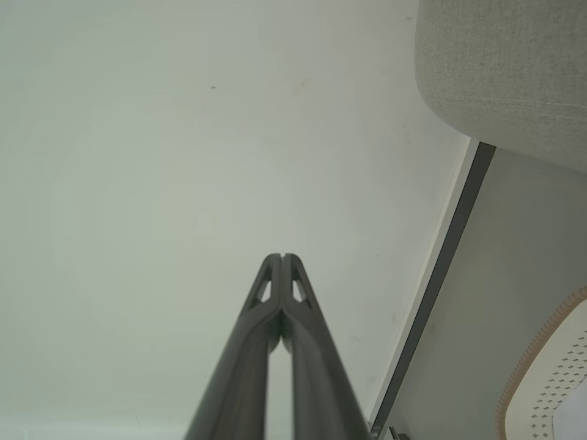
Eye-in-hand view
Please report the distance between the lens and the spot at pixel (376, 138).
24.9 inches
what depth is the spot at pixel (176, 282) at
28.3 inches
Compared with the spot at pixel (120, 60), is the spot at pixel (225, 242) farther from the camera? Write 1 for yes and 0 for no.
1
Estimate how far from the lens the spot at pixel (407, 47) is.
22.5 inches
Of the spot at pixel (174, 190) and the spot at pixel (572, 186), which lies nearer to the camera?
the spot at pixel (572, 186)
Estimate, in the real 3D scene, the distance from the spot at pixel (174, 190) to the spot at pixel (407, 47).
21.0 inches
